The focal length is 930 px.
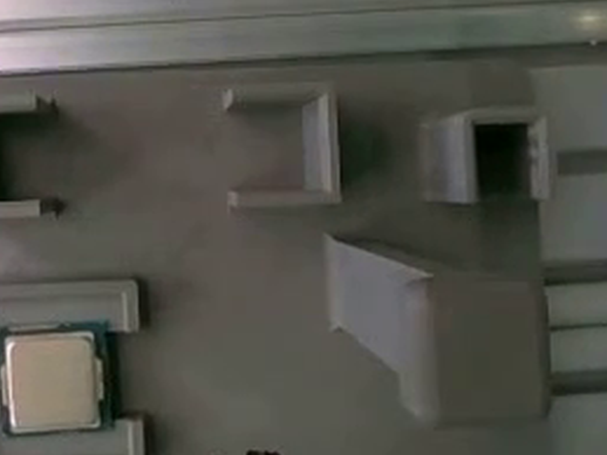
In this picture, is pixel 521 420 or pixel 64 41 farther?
pixel 64 41

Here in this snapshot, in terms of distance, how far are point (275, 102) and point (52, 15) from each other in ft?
0.299

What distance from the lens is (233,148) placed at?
1.074 feet

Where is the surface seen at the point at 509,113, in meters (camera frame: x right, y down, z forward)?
(0.065, -0.037, 0.301)

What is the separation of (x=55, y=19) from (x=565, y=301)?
212 millimetres

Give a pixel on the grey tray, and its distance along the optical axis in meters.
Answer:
(214, 270), 0.329 meters

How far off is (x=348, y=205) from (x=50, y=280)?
4.27 inches

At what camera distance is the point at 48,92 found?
318 mm

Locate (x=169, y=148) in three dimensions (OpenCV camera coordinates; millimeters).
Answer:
(-47, -28, 324)

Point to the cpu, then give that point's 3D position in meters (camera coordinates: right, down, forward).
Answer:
(52, 381), at (-0.084, 0.051, 0.309)

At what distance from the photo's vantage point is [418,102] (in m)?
0.337

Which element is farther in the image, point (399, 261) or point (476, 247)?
point (476, 247)

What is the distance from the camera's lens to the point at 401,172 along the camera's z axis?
13.26 inches

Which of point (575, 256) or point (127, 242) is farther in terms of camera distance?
point (575, 256)

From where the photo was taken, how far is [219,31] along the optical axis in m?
0.331

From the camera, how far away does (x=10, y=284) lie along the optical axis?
309 mm

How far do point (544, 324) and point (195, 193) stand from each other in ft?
0.513

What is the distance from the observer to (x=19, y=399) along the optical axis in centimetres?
30.8

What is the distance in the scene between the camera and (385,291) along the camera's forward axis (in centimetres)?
26.2
